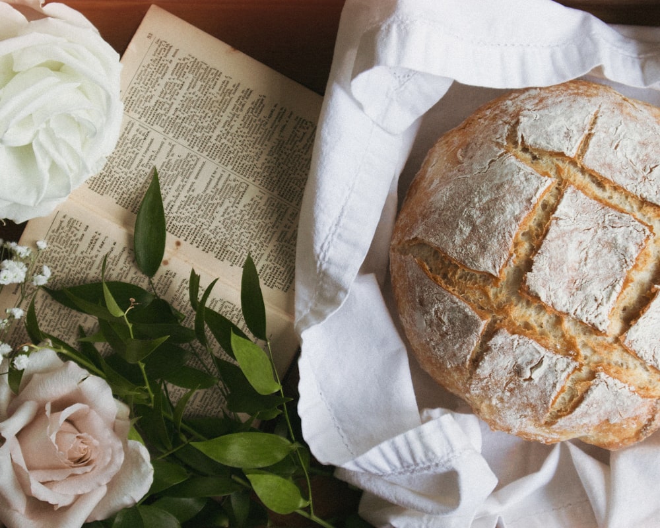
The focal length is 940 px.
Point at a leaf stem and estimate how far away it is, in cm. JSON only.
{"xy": [294, 438], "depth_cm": 50.1}
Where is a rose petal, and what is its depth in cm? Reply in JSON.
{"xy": [127, 482], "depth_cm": 44.8}
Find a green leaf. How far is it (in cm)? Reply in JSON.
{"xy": [98, 294], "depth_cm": 52.5}
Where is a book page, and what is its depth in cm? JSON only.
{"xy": [212, 151], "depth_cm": 55.0}
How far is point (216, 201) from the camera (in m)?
0.548
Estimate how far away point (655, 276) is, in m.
0.462
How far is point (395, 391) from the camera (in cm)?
51.2
